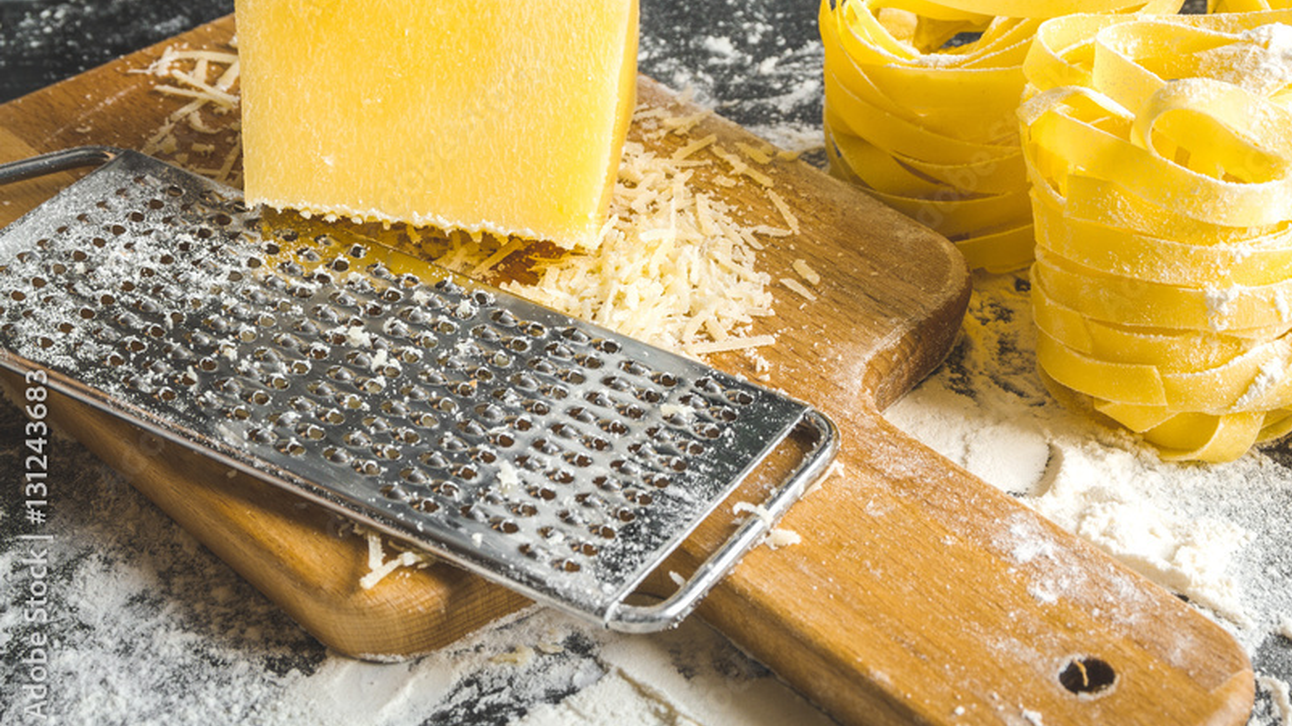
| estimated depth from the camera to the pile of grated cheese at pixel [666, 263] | 35.5 centimeters |
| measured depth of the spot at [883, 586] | 29.4 centimeters |
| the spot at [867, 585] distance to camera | 29.4 centimeters |
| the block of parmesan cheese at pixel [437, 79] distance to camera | 35.7 centimeters |
